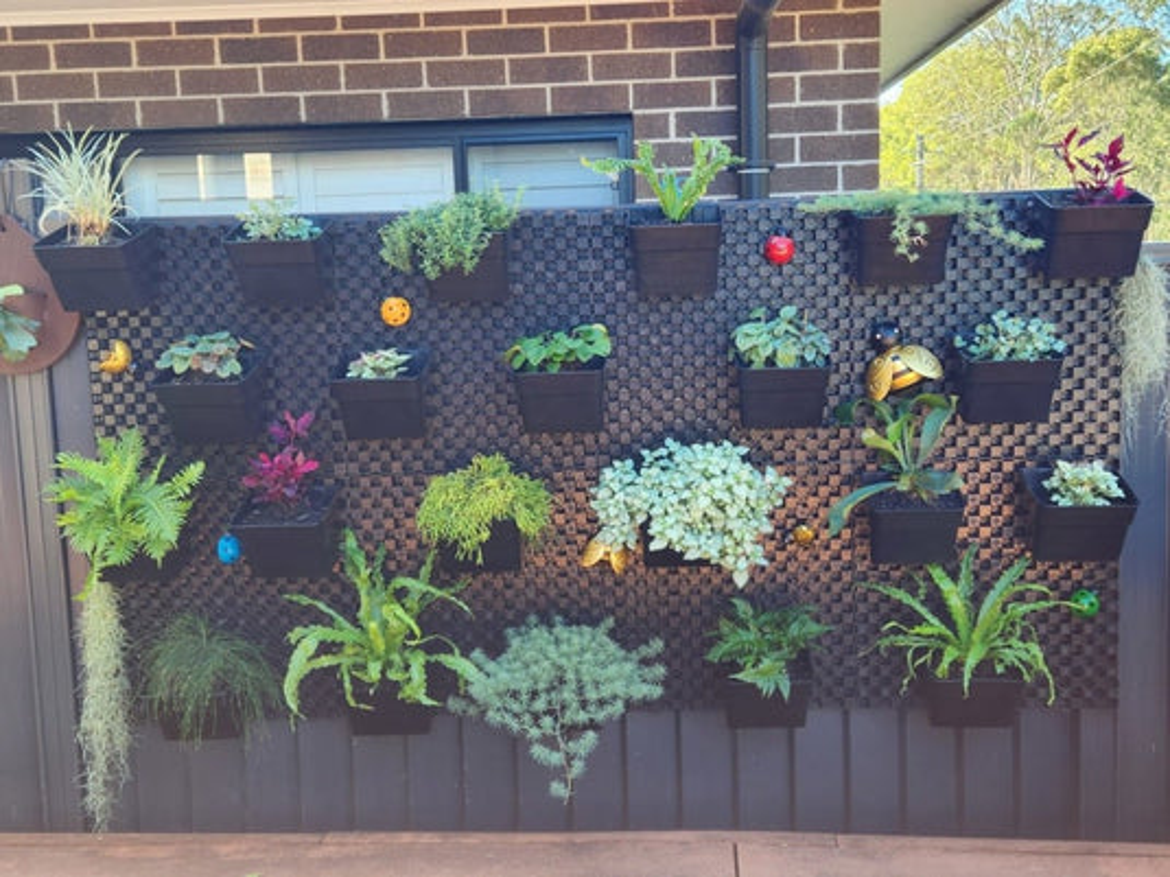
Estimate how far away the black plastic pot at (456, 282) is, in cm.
308.4
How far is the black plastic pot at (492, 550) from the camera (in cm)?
307.4
